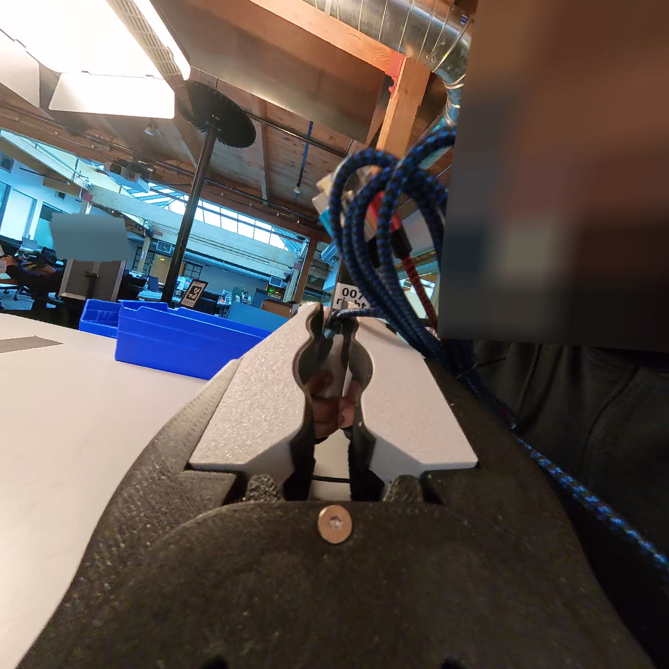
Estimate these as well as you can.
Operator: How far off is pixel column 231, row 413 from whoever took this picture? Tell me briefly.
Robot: Roughly 7.6 centimeters from the viewpoint.
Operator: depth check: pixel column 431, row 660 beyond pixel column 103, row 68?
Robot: no
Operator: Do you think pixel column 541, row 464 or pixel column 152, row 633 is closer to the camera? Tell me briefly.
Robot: pixel column 152, row 633
